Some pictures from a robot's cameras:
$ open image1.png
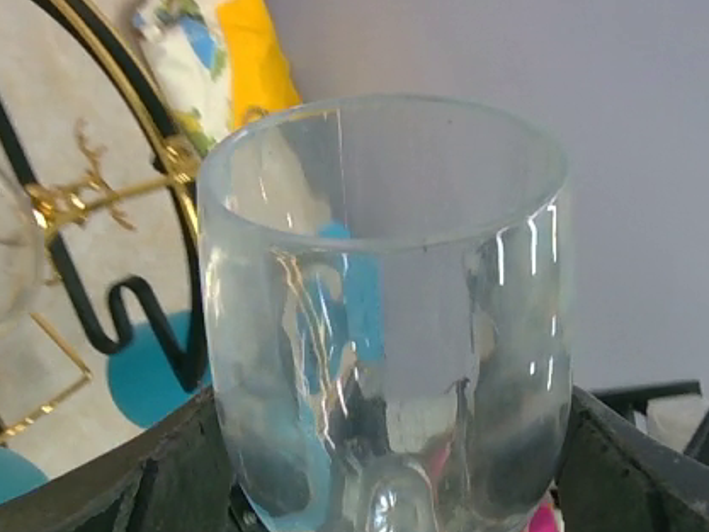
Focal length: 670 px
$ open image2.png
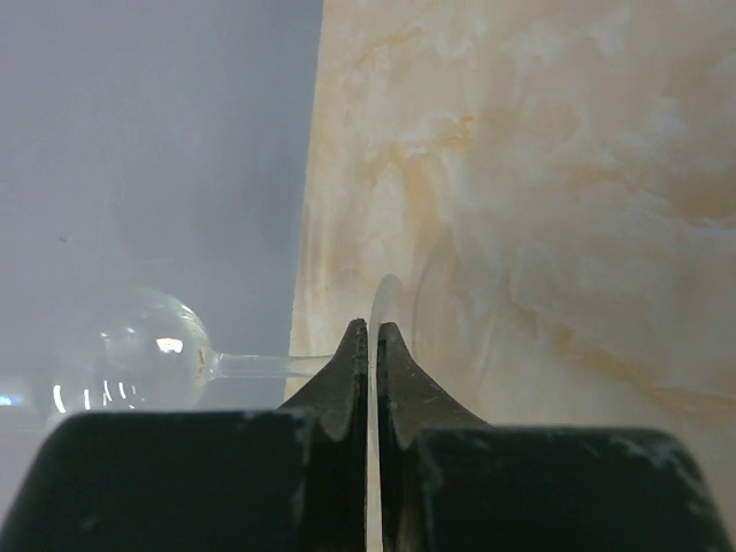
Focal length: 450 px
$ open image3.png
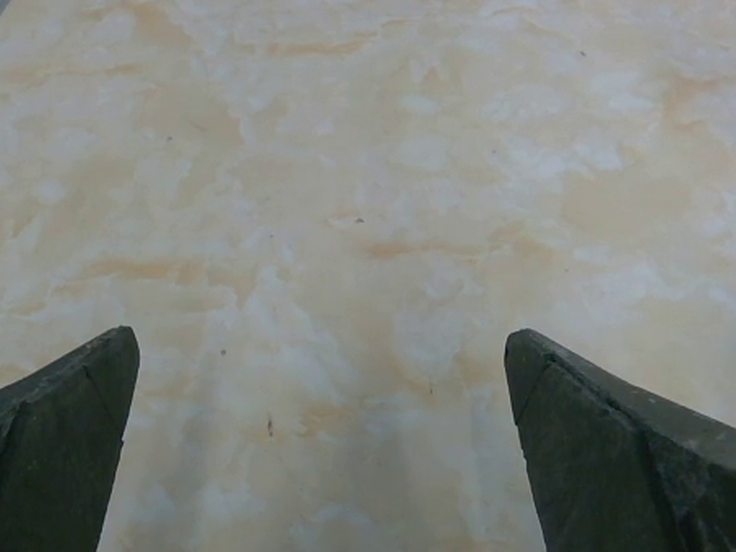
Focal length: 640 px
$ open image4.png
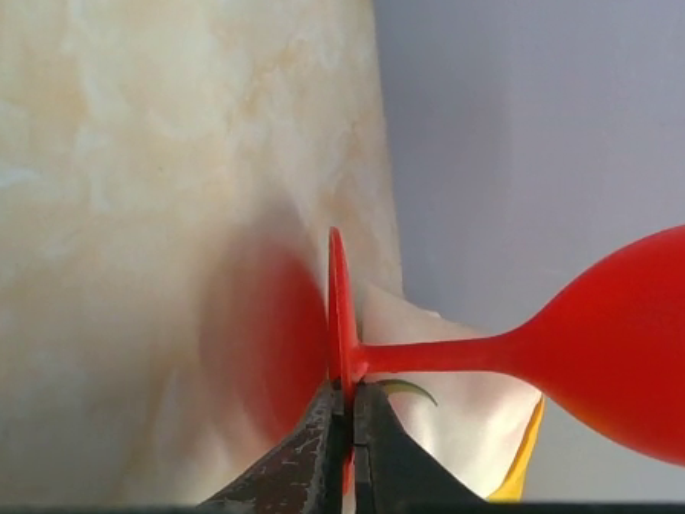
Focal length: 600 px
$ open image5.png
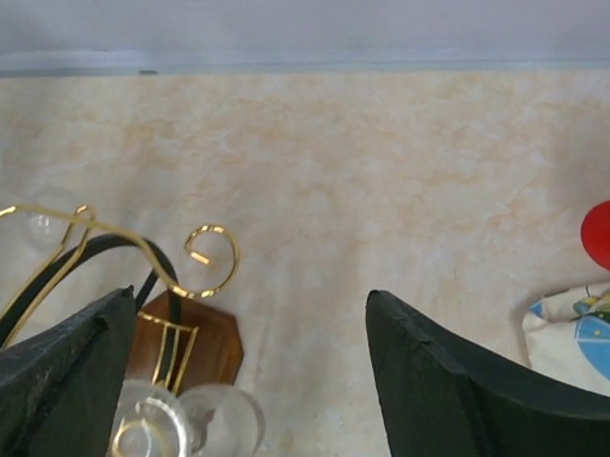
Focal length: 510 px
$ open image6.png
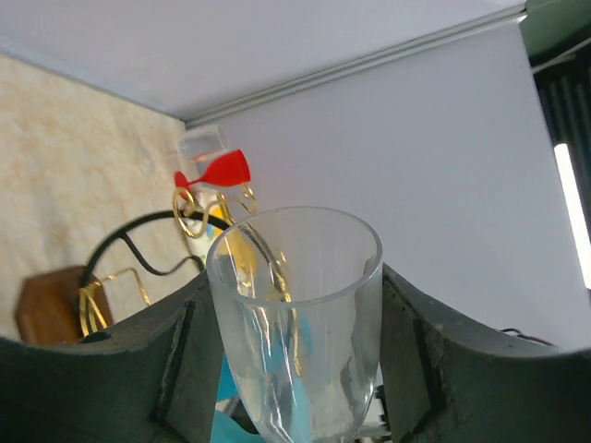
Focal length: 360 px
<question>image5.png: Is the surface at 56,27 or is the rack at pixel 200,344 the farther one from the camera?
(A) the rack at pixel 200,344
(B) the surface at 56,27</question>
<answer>B</answer>
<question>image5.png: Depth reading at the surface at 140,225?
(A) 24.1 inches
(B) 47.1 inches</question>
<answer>A</answer>
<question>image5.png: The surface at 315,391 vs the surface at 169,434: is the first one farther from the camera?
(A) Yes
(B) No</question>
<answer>A</answer>
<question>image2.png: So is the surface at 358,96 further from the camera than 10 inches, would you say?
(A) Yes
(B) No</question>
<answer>B</answer>
